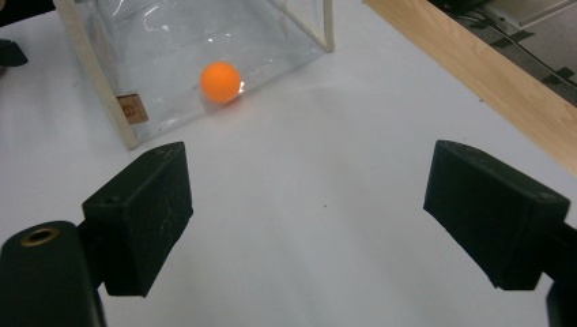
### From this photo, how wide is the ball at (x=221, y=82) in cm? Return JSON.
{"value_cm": 3.9}

